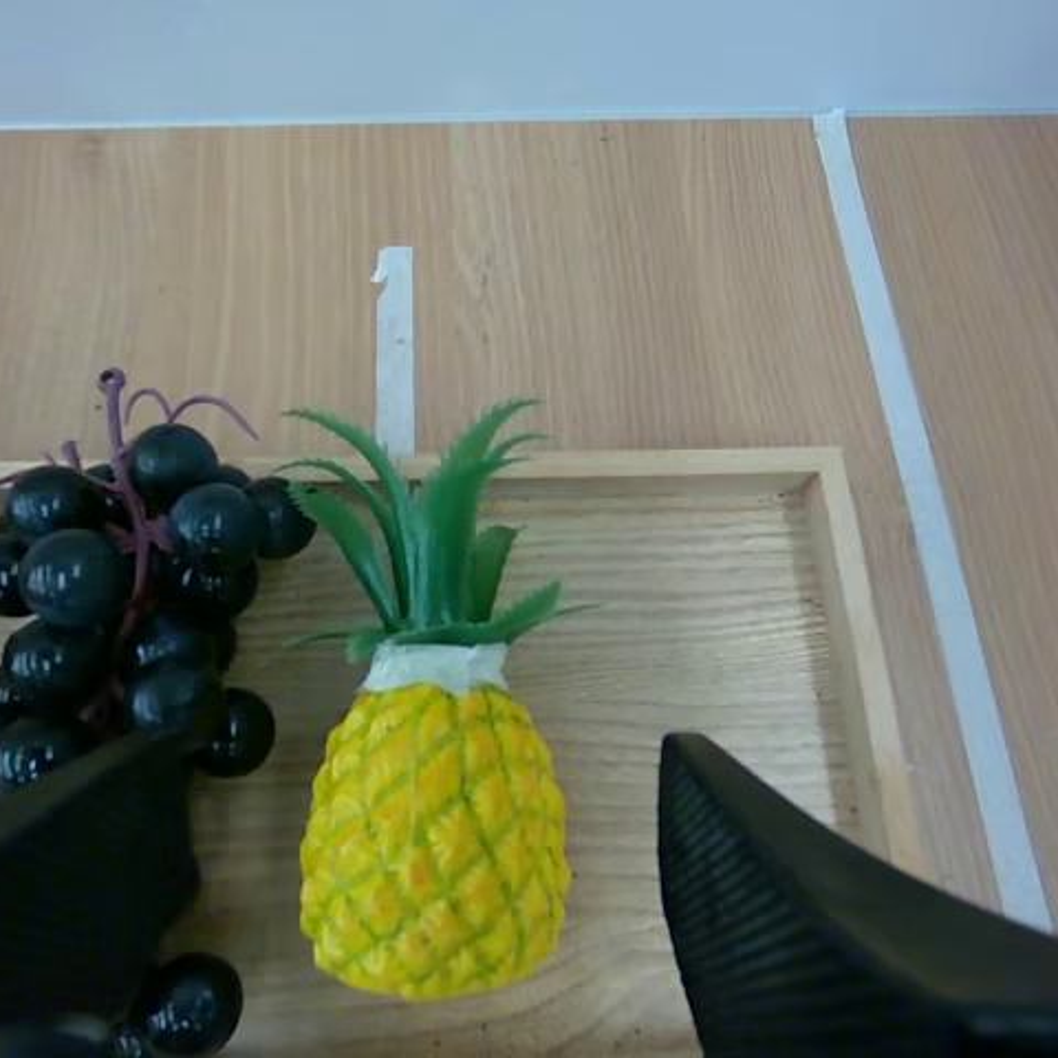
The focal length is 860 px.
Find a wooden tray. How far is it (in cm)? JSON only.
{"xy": [735, 629], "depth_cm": 24.1}
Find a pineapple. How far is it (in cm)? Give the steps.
Position in the image: (435, 871)
Edges: (429, 478), (438, 996)
Apparent size = √((438 - 429)² + (996 - 478)²) = 518 px
Actual size ≈ 10.5 cm
Depth = focal length × actual size / apparent size = 860 × 10.5 / 518 = 17.4 cm
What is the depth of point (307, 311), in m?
0.287
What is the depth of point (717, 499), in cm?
25.5
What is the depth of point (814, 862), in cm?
7.7
